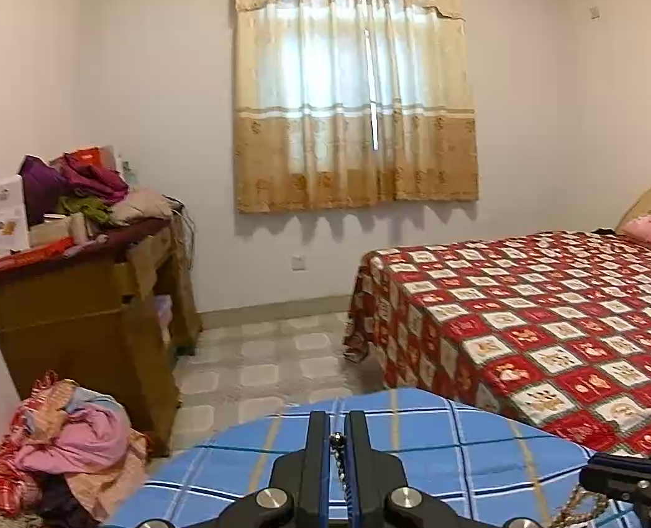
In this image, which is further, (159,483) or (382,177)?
(382,177)

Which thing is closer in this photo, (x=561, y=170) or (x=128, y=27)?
(x=128, y=27)

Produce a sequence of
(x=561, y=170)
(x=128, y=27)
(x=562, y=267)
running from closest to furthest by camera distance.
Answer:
(x=562, y=267) < (x=128, y=27) < (x=561, y=170)

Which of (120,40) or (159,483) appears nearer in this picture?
(159,483)

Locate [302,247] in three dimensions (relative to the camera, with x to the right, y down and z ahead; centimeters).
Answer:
(-14.2, -10.3, 234.1)

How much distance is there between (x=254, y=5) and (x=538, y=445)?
240.2cm

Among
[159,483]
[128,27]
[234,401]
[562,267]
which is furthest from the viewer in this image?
[128,27]

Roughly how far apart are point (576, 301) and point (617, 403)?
0.503m

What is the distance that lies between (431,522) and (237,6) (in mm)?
2449

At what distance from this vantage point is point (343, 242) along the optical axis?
2381 mm

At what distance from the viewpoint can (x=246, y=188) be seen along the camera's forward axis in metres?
2.139

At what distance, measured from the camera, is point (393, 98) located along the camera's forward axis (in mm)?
2130

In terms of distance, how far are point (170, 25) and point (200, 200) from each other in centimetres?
115.6

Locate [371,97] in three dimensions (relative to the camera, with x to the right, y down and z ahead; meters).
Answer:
(0.261, -1.002, 2.112)

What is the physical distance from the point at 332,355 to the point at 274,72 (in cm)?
162.5

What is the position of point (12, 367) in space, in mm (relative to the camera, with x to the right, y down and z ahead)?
(-1163, 322, 1019)

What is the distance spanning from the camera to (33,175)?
1035mm

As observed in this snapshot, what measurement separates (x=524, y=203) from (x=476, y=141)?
59.9cm

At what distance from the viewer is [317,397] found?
1.546 meters

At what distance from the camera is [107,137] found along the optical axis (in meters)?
1.940

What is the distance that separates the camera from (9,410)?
957 millimetres

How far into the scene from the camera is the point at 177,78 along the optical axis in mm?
1956

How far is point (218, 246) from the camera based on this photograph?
2249 mm
